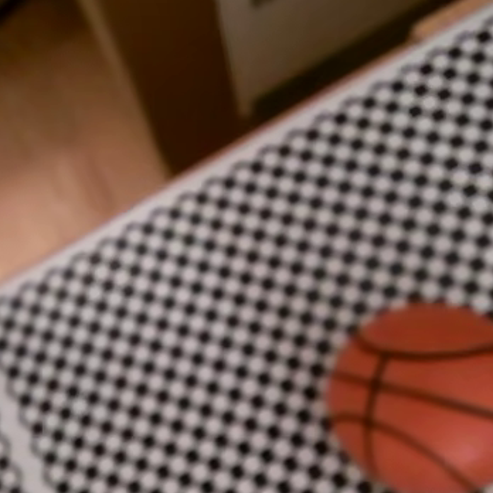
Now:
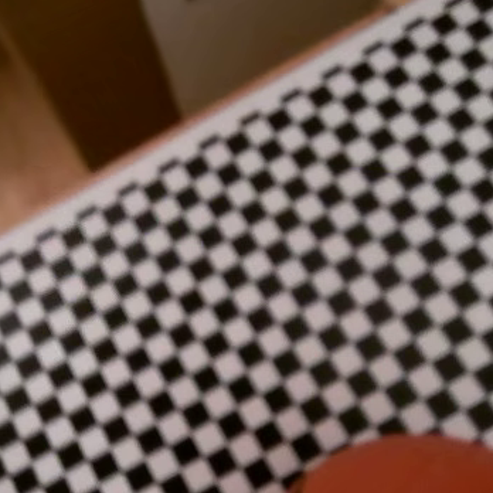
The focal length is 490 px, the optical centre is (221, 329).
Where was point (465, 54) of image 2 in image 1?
[468, 75]
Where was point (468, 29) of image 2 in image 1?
[471, 56]
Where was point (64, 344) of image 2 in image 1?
[198, 266]
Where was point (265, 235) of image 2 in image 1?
[330, 196]
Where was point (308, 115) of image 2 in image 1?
[360, 115]
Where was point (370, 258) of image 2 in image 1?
[399, 211]
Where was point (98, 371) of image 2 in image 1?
[220, 283]
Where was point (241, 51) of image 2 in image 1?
[292, 48]
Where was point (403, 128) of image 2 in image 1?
[423, 125]
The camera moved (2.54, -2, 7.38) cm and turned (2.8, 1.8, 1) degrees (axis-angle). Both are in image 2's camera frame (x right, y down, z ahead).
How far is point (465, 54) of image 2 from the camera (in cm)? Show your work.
In image 1: (468, 75)
Lens distortion: small
With the camera's turn undone = (468, 75) rotated by (-2.8, -1.8, -1) degrees = (439, 104)
Disparity in y = 104 − 54 = 50 px
Pixels from centre = 104 − 329 = -225 px
Depth = (focal length × move down − pixels from centre × move ahead) / disparity = (490 × (-2) − (-225) × 7.38) / 50 = (-980 − (-1660.5)) / 50 = 680.5 / 50 = 13.6 cm
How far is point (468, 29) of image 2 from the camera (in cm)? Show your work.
In image 1: (471, 56)
Lens distortion: small
With the camera's turn undone = (471, 56) rotated by (-2.8, -1.8, -1) degrees = (442, 86)
Disparity in y = 86 − 29 = 57 px
Pixels from centre = 86 − 329 = -243 px
Depth = (focal length × move down − pixels from centre × move ahead) / disparity = (490 × (-2) − (-243) × 7.38) / 57 = (-980 − (-1793.34)) / 57 = 813.34 / 57 = 14.3 cm
